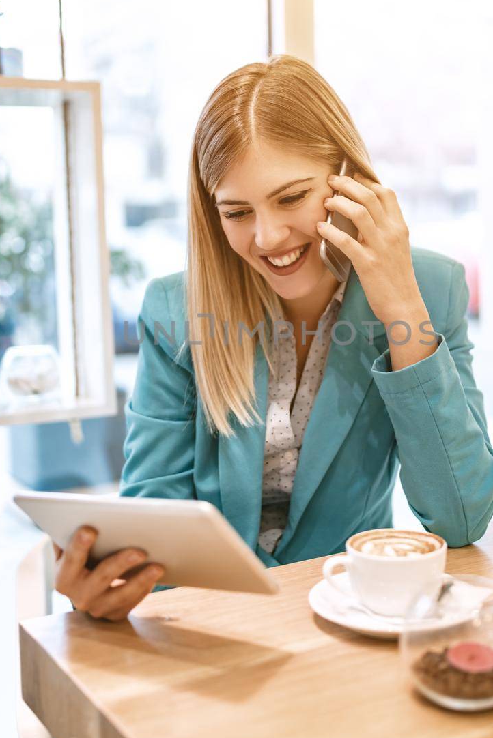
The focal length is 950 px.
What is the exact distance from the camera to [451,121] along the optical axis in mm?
2449

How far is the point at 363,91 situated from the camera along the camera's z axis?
2334 millimetres

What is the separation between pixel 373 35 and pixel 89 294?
3.36 feet

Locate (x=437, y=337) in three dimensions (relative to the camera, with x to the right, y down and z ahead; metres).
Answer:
(0.25, -0.04, 1.25)

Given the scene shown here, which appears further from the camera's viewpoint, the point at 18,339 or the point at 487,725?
the point at 18,339

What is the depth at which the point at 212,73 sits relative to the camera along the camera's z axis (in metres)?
2.13

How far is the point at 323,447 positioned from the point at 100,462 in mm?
833

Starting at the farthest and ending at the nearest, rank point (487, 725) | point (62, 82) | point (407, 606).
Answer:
point (62, 82) > point (407, 606) > point (487, 725)

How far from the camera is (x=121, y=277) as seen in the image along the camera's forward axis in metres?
2.08

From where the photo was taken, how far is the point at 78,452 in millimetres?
2089

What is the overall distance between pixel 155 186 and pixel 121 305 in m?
0.27

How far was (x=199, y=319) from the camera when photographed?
1.45 metres

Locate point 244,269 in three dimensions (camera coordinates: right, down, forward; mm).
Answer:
(-4, -160, 1525)

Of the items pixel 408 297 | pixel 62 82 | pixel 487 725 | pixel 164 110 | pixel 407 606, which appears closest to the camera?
pixel 487 725

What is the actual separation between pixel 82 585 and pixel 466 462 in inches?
21.3

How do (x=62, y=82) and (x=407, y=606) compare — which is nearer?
(x=407, y=606)

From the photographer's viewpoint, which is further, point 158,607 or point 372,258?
point 372,258

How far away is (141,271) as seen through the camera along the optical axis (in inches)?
82.8

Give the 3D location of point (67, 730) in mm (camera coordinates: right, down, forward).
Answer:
(-158, 320, 863)

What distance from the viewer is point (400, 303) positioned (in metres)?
1.28

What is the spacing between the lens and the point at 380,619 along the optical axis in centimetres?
91

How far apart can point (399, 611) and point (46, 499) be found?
1.16ft

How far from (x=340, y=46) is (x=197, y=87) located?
396 mm
